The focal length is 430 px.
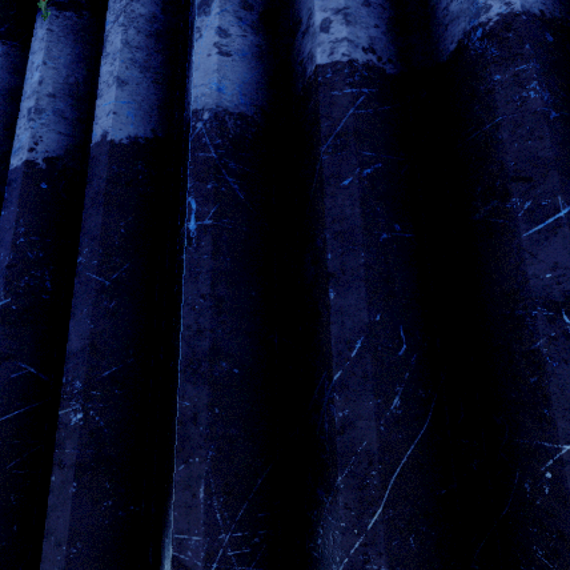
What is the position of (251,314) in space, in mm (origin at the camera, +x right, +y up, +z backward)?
(-102, -91, -1381)

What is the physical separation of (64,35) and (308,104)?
1511 millimetres

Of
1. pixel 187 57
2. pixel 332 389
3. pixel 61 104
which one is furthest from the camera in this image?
pixel 61 104

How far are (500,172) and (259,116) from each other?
89 centimetres

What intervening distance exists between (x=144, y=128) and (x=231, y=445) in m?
1.29

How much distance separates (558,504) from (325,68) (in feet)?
4.34

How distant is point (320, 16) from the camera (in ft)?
4.54

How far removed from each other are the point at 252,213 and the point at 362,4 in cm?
80

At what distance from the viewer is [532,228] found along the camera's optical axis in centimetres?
97

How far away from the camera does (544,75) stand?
1041 mm

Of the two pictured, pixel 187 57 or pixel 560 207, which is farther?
pixel 187 57

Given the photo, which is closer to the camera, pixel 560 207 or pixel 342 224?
pixel 560 207

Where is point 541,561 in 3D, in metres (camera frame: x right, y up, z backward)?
(0.55, -0.59, -0.91)

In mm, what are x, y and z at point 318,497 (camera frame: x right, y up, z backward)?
(96, -562, -1168)

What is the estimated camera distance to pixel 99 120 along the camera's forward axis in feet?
5.86

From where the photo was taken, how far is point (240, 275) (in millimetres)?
1401

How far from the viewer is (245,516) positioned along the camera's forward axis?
4.10ft

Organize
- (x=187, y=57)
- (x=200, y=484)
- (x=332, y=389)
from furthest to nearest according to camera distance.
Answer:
(x=187, y=57) > (x=200, y=484) > (x=332, y=389)

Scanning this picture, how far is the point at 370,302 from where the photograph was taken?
1128mm

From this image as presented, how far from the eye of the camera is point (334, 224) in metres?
1.21

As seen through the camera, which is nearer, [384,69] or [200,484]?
[200,484]

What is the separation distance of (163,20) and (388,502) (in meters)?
2.10

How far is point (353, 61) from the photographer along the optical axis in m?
1.31
